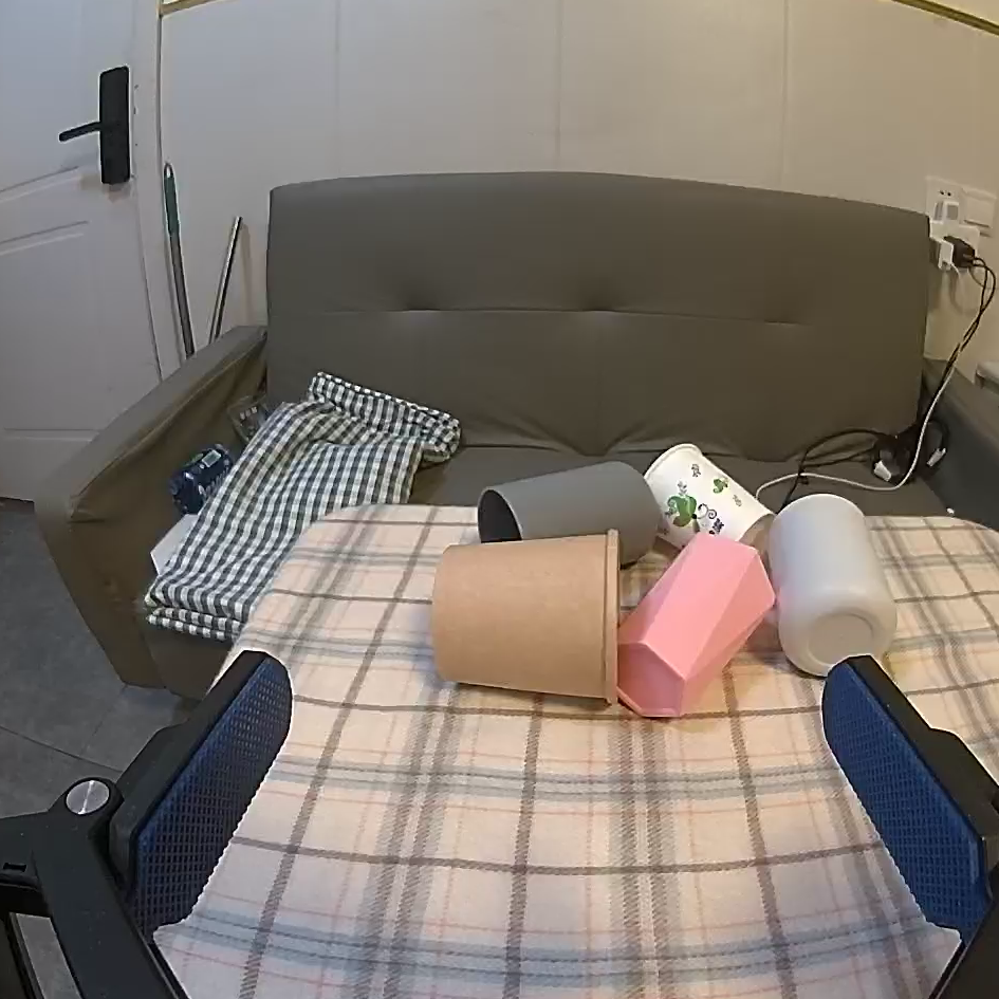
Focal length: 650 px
Carrying the pink box at (704, 607) to the tan cup at (522, 616) means a horizontal move to the left in the frame.
In the photo, the checked cloth at (340, 449) appears, relative to the pink box at (704, 607), more to the left.
Going from the dark grey cup at (598, 497) to the tan cup at (522, 616) in camera left/right, up/down and forward/back terms: 1.7 inches left, 2.0 inches down and 4.2 inches back.
Along the image's vertical axis, the checked cloth at (340, 449) is displaced from the tan cup at (522, 616) in this direction: up.
versus the checked cloth at (340, 449), the tan cup at (522, 616) in camera depth: closer
